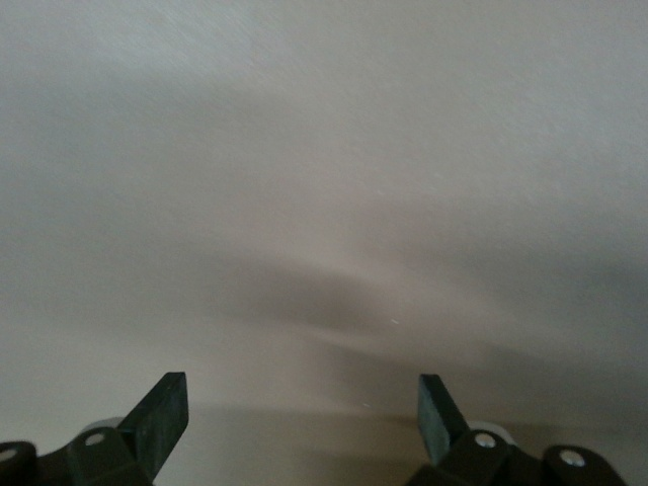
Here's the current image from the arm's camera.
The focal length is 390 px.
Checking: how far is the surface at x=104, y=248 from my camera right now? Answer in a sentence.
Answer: In this image, the depth of the surface at x=104, y=248 is roughly 21.4cm.
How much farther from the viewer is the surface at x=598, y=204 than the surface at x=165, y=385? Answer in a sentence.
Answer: Seen from the camera, the surface at x=598, y=204 lies further off than the surface at x=165, y=385 by about 4.7cm.
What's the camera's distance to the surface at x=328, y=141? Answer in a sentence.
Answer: The photo places the surface at x=328, y=141 at a depth of 18.7cm.
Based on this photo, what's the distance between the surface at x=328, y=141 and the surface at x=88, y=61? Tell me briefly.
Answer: Straight-line distance, the surface at x=328, y=141 to the surface at x=88, y=61: 12.2cm.
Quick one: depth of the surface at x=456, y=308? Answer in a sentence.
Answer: The camera is separated from the surface at x=456, y=308 by 20.5cm.
